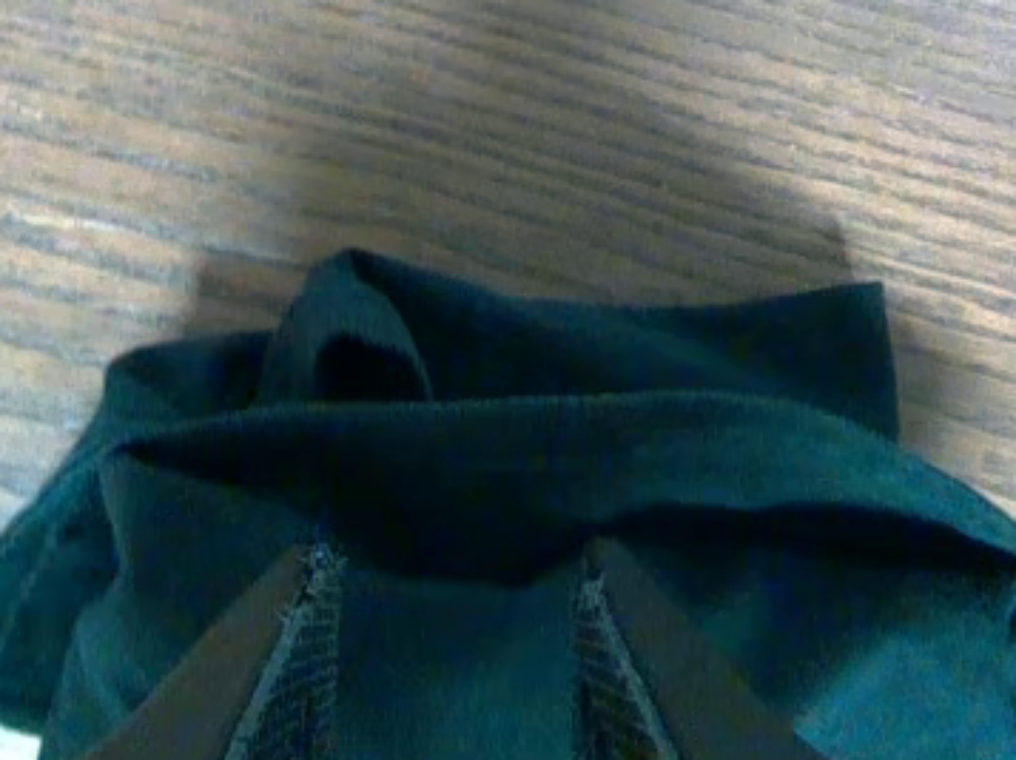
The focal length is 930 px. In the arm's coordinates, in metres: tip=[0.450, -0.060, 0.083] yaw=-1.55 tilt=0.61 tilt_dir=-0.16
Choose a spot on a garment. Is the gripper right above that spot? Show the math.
Garment: pixel (849, 590)
Spot straight below the gripper: (374, 496)
Gap right in the image ≈ 0.065 m
Gap up in the image ≈ -0.007 m
Image right, in the arm's axes = (cos(yaw), sin(yaw)) = (cos(-1.55), sin(-1.55)) = (0.021, -1.000)
Image up, in the arm's axes = (-sin(yaw), cos(yaw)) = (1.000, 0.021)
Move = gap right × image right + gap up × image up = 0.065 × (0.021, -1.000) + (-0.007) × (1.000, 0.021) = (-0.006, -0.065) m
Goal = tip + move = (0.450, -0.060) + (-0.006, -0.065) = (0.444, -0.125) m
Distance to move = √((-0.006)² + (-0.065)²) = 0.065 m
Lined up (within 0.02 m)? 0.065 ≥ 0.02, so no
